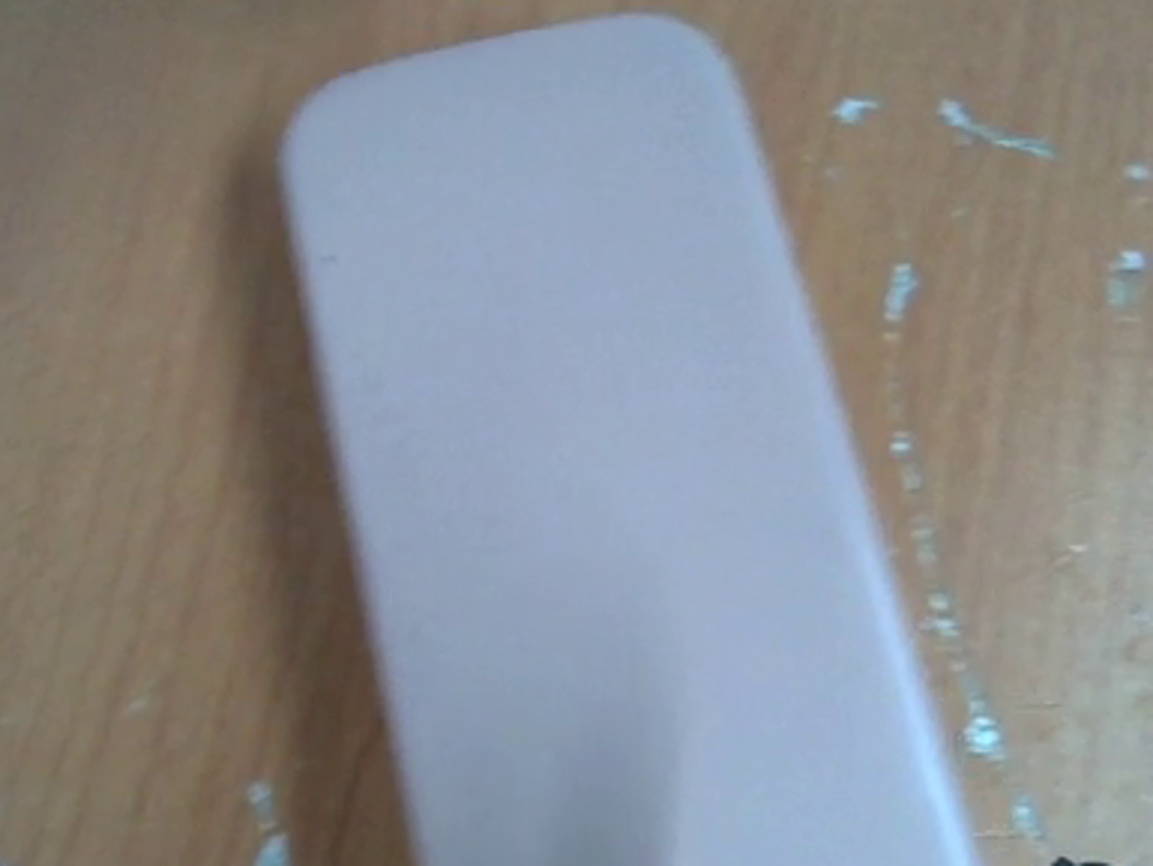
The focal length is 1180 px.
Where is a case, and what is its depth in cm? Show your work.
Position in the image: (621, 633)
Edges: (382, 686), (891, 575)
Size in the image = sqrt((891 - 382)**2 + (686 - 575)**2) = 521 px
Real size ~ 6.8 cm
Depth = focal length * real size / size in the image = 1180 * 6.8 / 521 = 15.4 cm
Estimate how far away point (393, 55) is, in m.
0.208
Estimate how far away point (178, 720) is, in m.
0.181
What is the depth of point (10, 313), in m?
0.198
